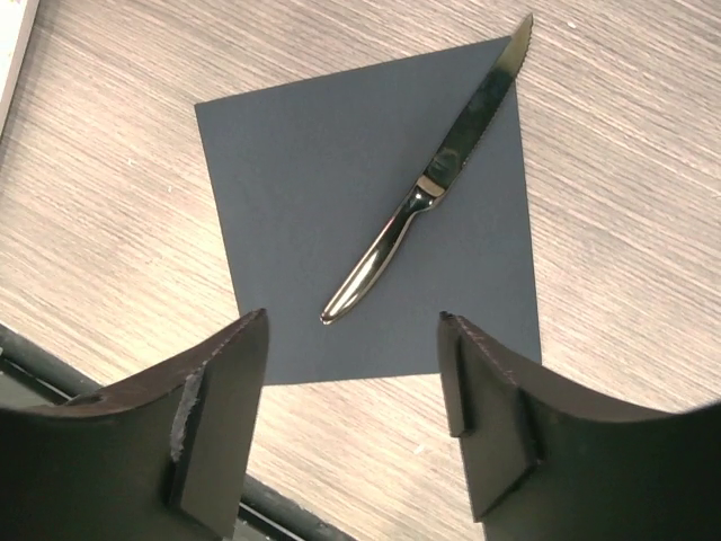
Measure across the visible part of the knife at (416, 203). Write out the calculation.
True span: about 20.2 cm
Endpoints: (337, 320), (528, 42)
Span in pixels = sqrt((528 - 337)^2 + (320 - 42)^2) = 337 px
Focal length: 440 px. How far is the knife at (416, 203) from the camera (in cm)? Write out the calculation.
Distance = focal length * true span / span in pixels = 440 * 20.2 / 337 = 26.4 cm
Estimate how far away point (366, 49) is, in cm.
26.1
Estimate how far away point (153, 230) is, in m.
0.311
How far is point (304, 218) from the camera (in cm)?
29.0
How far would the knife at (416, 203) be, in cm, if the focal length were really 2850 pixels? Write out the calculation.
Distance = focal length * true span / span in pixels = 2850 * 20.2 / 337 = 170.8 cm
